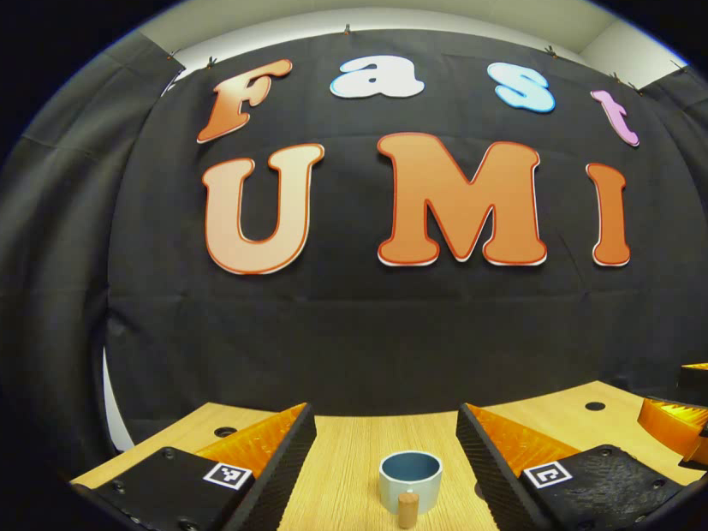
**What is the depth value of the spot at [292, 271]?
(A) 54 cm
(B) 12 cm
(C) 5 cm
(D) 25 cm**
(A) 54 cm

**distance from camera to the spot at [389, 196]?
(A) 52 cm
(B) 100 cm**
(A) 52 cm

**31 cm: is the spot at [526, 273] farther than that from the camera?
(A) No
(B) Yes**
(B) Yes

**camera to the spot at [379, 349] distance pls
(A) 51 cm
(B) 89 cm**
(A) 51 cm

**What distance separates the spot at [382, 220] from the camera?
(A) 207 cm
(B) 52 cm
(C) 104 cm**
(B) 52 cm

